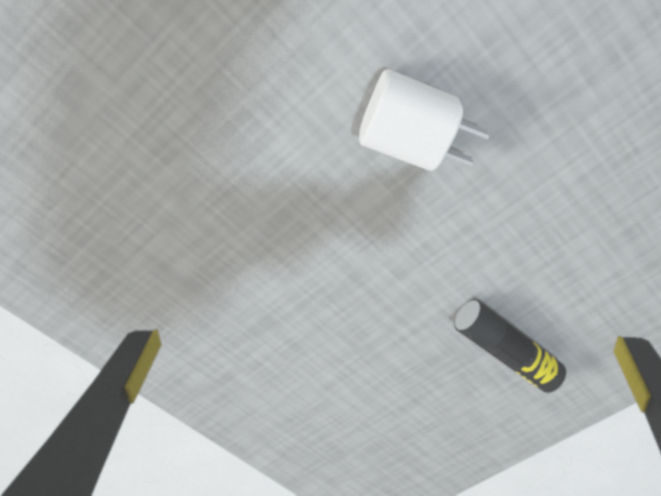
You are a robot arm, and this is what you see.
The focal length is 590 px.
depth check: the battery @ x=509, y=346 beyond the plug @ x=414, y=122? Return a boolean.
true

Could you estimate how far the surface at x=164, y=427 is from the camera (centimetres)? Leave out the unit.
35.4

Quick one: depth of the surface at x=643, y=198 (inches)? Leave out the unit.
10.0

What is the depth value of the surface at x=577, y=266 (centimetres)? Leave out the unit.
27.6

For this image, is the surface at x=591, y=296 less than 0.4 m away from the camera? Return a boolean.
true

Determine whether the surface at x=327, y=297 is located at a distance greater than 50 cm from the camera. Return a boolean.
false

